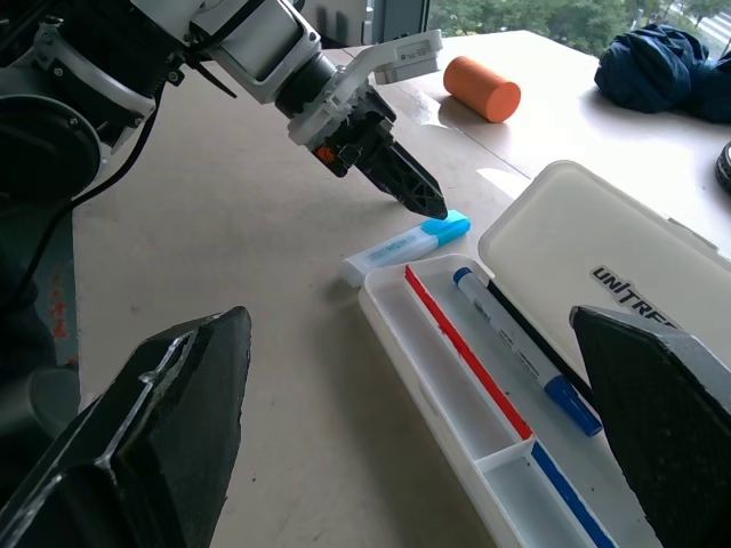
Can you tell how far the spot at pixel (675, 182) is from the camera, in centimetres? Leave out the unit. 42.6
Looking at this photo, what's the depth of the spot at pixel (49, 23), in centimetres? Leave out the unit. 24.0
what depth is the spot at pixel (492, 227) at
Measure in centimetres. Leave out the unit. 30.5
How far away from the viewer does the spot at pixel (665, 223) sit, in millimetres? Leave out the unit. 236
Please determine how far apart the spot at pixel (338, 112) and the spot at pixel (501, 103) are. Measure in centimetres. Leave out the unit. 27.6
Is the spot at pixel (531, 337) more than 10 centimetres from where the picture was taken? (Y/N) Y
